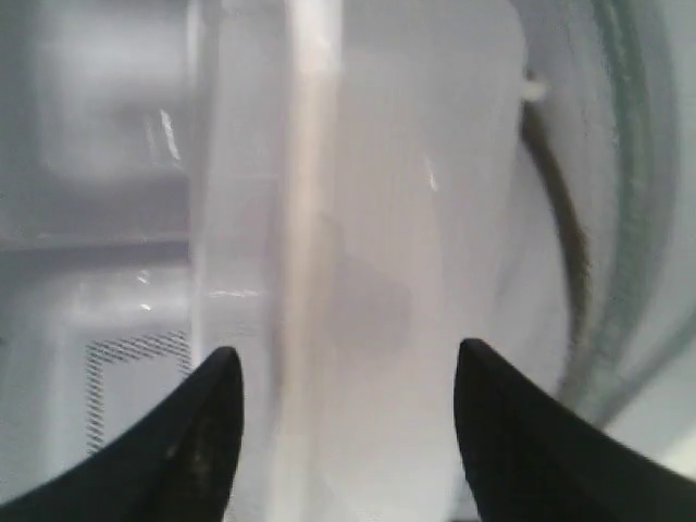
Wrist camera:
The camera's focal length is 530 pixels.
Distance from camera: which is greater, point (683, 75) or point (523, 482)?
Point (683, 75)
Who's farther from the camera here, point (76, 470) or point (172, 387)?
Point (172, 387)
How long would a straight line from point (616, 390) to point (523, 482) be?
7.5 centimetres
